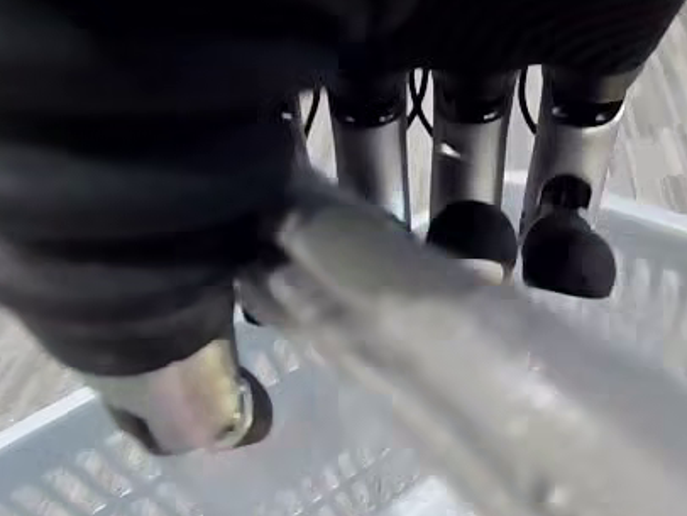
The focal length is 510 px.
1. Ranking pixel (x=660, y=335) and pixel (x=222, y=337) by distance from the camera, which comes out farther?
pixel (x=660, y=335)
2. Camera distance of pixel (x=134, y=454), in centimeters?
roughly 23.4cm
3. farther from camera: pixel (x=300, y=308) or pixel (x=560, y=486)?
pixel (x=300, y=308)
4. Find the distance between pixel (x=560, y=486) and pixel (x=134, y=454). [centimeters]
roughly 21.9cm
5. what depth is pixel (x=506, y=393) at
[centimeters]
roughly 7.1cm
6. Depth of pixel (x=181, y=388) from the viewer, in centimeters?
roughly 8.5cm
